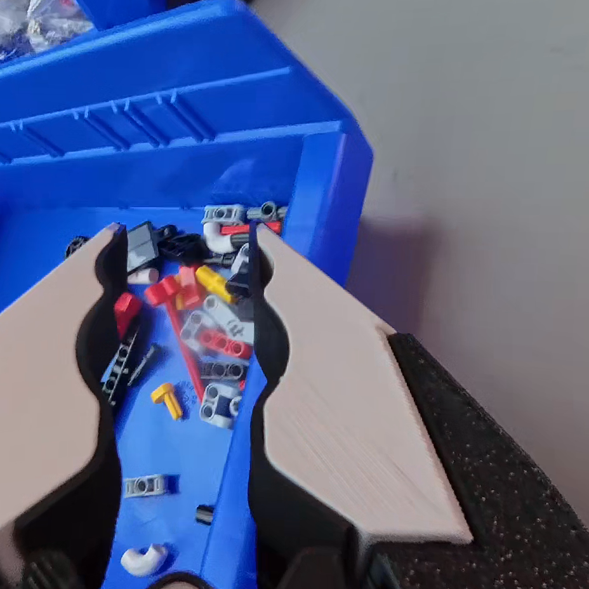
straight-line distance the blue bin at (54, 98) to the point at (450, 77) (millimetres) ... 159
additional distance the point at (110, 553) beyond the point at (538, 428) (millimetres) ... 42
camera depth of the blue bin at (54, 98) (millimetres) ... 190
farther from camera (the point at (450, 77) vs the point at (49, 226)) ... point at (49, 226)
